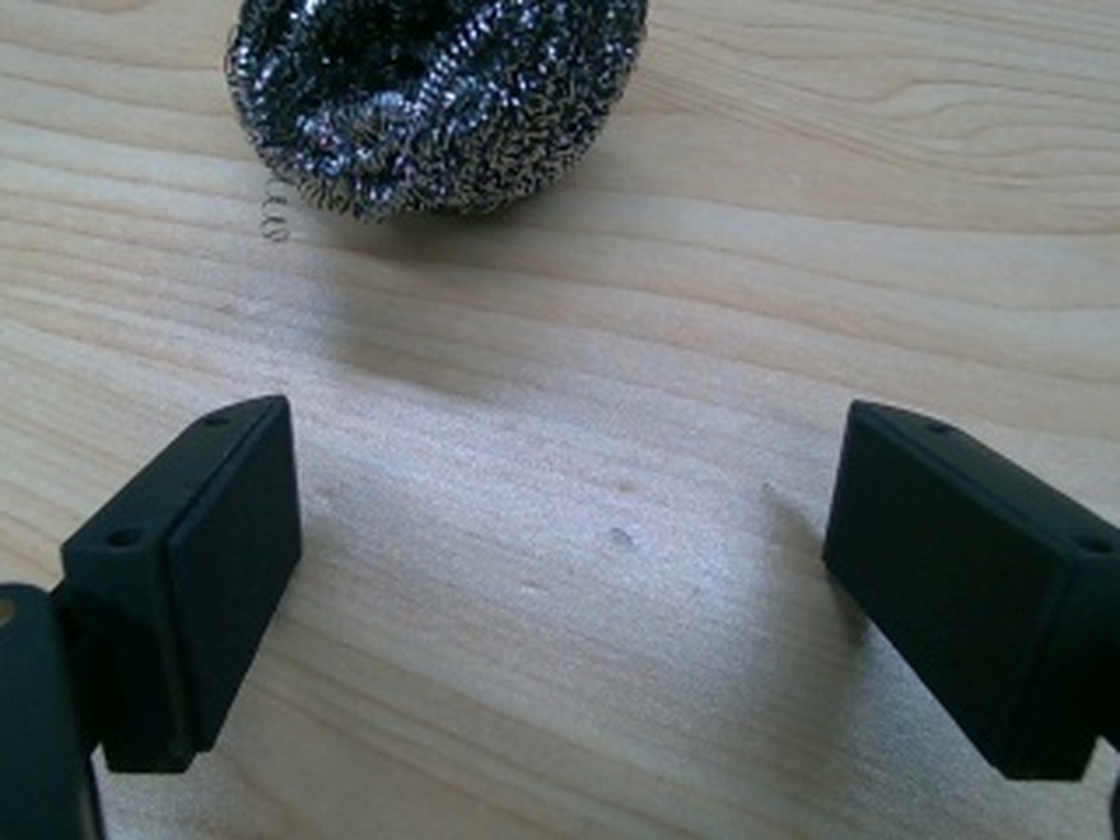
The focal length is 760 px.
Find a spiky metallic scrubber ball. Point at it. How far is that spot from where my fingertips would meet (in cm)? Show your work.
Where the fingertips would meet: at (562, 464), depth ≈ 11.2 cm
Spiky metallic scrubber ball: at (425, 106), depth ≈ 9.3 cm
Ahead = object depth − fingertip depth = 9.3 − 11.2 = -1.9 cm
Right of the fingertips ≈ -1.8 cm
Down from the fingertips ≈ -4.5 cm
Distance = √(ahead² + right² + down²) = √((-1.9)² + (-1.8)² + (-4.5)²) = 5.2 cm
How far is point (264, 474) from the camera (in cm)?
8.2
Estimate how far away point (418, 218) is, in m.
0.133
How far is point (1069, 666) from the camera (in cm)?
6.3
